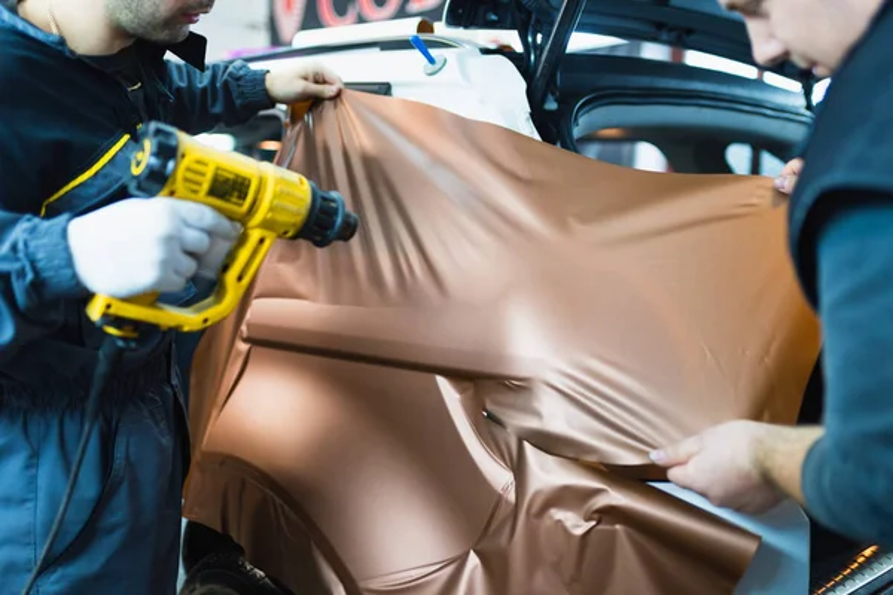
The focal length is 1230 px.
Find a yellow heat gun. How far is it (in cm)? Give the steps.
Location: (232, 200)
Edges: (87, 310), (301, 176)
Span in the image = sqrt((301 - 87)**2 + (310 - 176)**2) = 252 px
Actual span ~ 22.7 cm
Distance from the camera = focal length * actual span / span in the image = 1230 * 22.7 / 252 = 110.8 cm
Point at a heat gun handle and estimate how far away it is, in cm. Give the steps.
Location: (197, 313)
Edges: (106, 330), (276, 238)
Span in the image = sqrt((276 - 106)**2 + (330 - 238)**2) = 193 px
Actual span ~ 17.7 cm
Distance from the camera = focal length * actual span / span in the image = 1230 * 17.7 / 193 = 112.8 cm
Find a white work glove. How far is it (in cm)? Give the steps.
Location: (148, 246)
Edges: (72, 256), (238, 231)
Span in the image = sqrt((238 - 72)**2 + (256 - 231)**2) = 168 px
Actual span ~ 14.2 cm
Distance from the camera = focal length * actual span / span in the image = 1230 * 14.2 / 168 = 104.0 cm
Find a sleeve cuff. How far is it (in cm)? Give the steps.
Location: (52, 262)
Edges: (45, 220), (60, 299)
Span in the image = sqrt((60 - 45)**2 + (299 - 220)**2) = 80 px
Actual span ~ 6.8 cm
Distance from the camera = focal length * actual span / span in the image = 1230 * 6.8 / 80 = 104.5 cm
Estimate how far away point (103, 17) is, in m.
1.19
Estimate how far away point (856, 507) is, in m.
0.86
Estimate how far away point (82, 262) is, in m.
1.04
